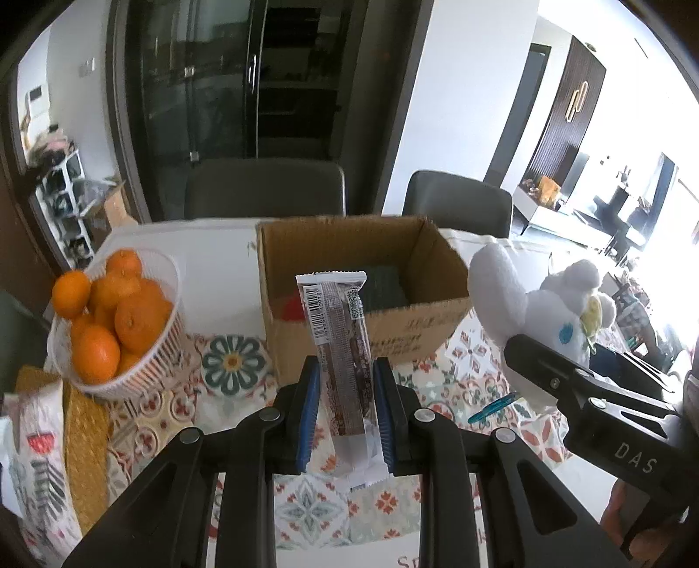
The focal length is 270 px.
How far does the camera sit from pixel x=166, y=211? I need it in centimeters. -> I'd say 139.1 cm.
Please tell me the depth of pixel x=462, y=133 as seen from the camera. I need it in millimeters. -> It's 1149 mm away.
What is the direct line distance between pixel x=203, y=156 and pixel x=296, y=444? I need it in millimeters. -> Best guess: 1591 mm.
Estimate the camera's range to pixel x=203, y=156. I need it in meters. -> Around 1.188 m.
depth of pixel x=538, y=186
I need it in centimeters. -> I'd say 206.6 cm.
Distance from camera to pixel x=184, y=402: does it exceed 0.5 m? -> No.
